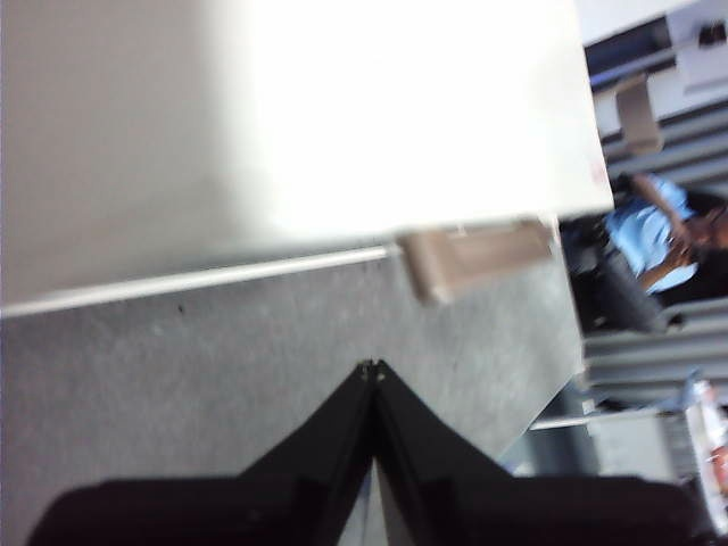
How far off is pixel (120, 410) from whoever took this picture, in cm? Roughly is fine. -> 27 centimeters.
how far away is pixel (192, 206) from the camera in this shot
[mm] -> 108 millimeters.
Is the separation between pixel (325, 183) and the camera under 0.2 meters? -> Yes.
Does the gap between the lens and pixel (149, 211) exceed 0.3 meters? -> No.
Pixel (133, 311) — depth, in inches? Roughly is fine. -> 11 inches.
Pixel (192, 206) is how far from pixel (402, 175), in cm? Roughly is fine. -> 6 centimeters.
